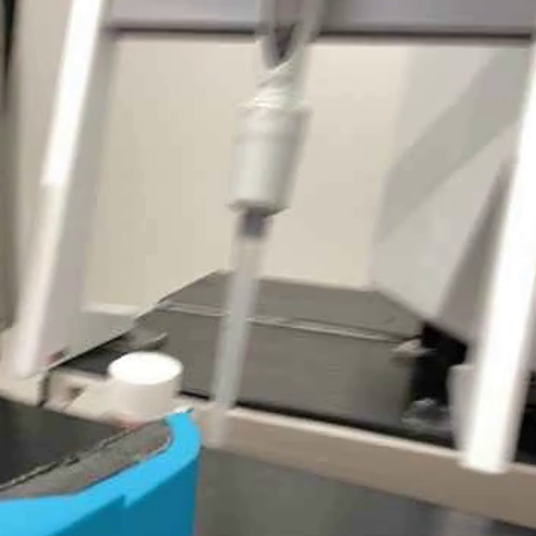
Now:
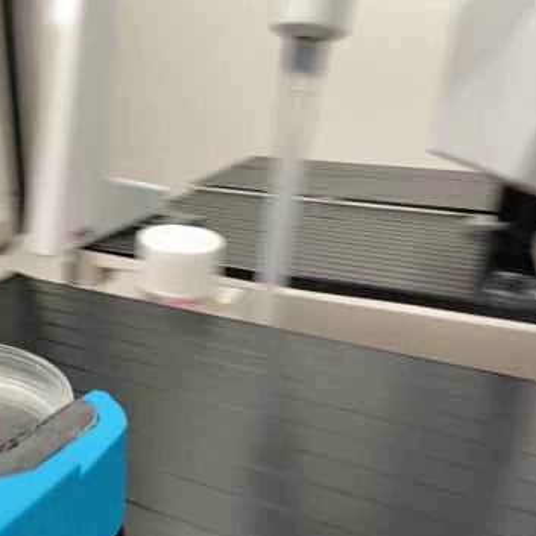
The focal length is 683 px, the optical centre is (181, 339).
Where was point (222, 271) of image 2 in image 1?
[180, 394]
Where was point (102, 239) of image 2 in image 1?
[73, 357]
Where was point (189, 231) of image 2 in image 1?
[153, 359]
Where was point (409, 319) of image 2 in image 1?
[343, 442]
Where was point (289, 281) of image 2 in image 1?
[238, 405]
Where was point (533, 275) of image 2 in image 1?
[445, 404]
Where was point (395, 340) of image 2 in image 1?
[332, 460]
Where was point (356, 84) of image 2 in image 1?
[302, 209]
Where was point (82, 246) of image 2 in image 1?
[56, 366]
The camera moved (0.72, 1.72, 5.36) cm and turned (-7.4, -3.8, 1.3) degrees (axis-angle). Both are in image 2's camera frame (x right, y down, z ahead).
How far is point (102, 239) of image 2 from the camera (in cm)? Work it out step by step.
Match in image 1: (73, 357)
Lens distortion: small
Without the rotation = (73, 357) rotated by (7.4, 3.8, -1.3) degrees = (118, 271)
Shift in y = 271 − 239 = 32 px
Pixels from centre = 271 − 339 = -68 px
Depth = (focal length × move down − pixels from centre × move ahead) ÷ shift = (683 × 1.72 − (-68) × 5.36) ÷ 32 = (1174.76 − (-364.48)) ÷ 32 = 1539.24 ÷ 32 = 48.1 cm
